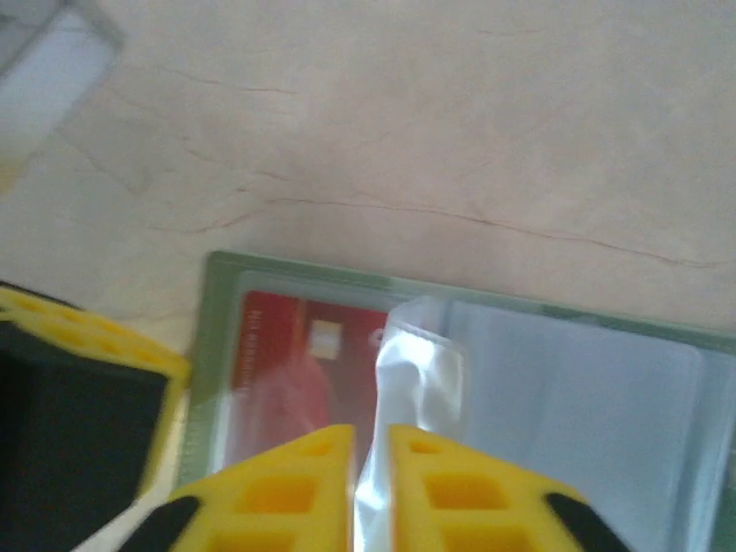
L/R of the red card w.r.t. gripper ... left
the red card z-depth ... 13.9 centimeters
